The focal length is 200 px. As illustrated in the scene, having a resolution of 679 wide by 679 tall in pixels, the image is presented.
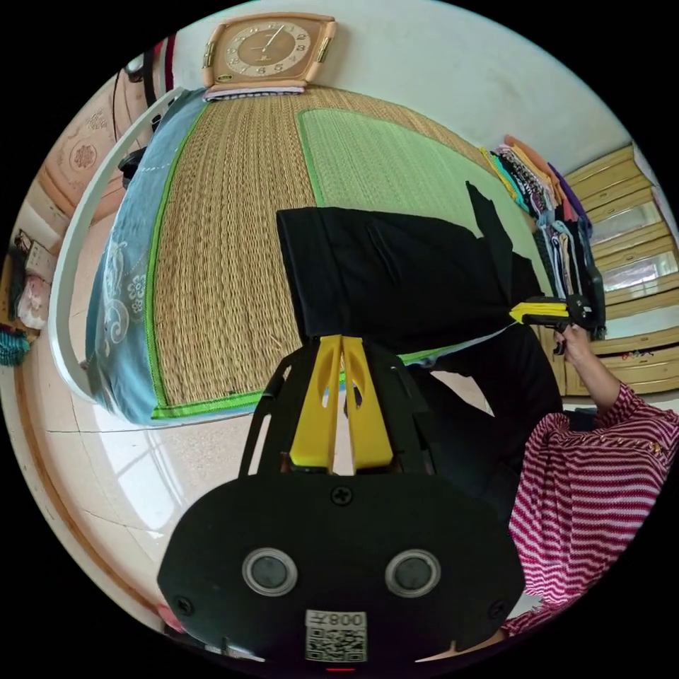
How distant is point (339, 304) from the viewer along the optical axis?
24.3cm

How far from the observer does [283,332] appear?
23.5 cm

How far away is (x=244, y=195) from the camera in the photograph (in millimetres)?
239

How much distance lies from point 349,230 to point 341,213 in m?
0.035

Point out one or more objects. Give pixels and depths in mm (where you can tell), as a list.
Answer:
- floor tiles (141, 481)
- coarse woven straw mat (226, 233): 226 mm

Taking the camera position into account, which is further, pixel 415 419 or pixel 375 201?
pixel 375 201

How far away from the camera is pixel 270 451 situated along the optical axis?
6.2 centimetres

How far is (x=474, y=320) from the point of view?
0.320 m

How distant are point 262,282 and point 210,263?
80mm

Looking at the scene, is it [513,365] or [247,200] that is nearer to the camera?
[247,200]

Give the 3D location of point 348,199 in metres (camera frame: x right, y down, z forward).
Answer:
(0.008, -0.257, 0.298)

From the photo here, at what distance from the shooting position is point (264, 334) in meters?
0.227

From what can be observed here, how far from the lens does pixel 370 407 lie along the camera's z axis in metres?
0.080

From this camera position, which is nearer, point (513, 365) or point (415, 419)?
point (415, 419)

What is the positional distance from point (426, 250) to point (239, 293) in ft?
1.008

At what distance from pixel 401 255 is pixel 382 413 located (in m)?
0.283

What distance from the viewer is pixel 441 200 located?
1.295 ft

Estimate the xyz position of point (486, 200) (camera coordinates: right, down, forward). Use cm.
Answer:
(50.4, -51.1, 47.9)
